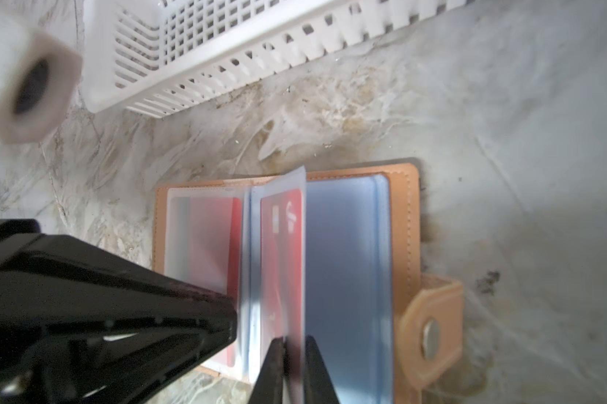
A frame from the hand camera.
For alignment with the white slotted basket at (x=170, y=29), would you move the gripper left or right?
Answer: left
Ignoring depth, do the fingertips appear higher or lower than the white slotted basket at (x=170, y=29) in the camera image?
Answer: lower
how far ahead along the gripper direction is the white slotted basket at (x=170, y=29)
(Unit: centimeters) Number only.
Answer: 15.4
